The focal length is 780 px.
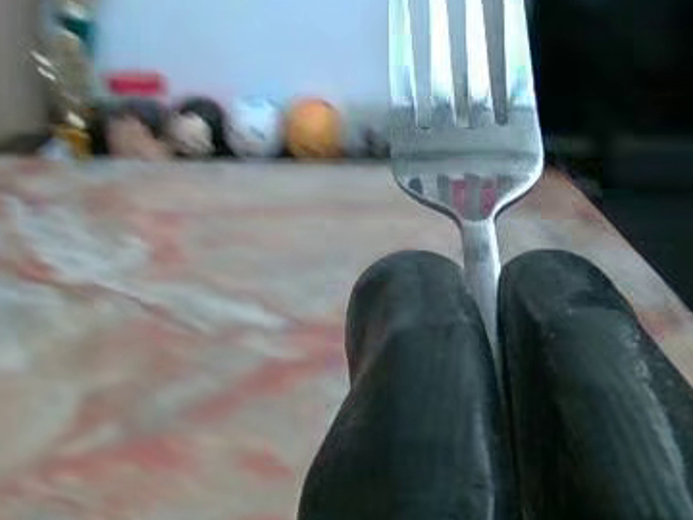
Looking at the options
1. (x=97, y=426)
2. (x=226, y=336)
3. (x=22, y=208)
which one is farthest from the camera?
(x=22, y=208)

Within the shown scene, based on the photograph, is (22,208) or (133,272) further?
(22,208)

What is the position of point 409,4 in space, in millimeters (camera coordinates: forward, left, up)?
(145, -11, 47)

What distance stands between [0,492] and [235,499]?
9.7 centimetres

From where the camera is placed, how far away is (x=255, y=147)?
142.7 centimetres

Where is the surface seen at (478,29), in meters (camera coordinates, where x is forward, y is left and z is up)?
(0.138, -0.023, 0.041)

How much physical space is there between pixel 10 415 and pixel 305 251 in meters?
0.257

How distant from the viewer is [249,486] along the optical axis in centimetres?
32.4

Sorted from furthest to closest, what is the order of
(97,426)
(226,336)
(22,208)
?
(22,208), (226,336), (97,426)

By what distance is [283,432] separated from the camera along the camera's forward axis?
363 millimetres

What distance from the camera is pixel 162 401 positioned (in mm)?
387

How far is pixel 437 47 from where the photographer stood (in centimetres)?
13.4

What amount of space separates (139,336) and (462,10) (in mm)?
353

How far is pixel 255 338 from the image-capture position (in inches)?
17.77

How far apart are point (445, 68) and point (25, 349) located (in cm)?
37.0

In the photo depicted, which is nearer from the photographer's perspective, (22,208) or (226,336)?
(226,336)

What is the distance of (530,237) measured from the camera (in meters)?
0.619

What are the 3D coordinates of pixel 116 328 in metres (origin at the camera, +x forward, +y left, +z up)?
(0.460, 0.135, -0.040)

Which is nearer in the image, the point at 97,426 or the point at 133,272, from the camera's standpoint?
the point at 97,426

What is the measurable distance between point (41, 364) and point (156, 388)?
71 mm

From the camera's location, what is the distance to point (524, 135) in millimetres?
124

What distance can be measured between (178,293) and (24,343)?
0.331 ft

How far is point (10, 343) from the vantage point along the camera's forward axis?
44.1 cm
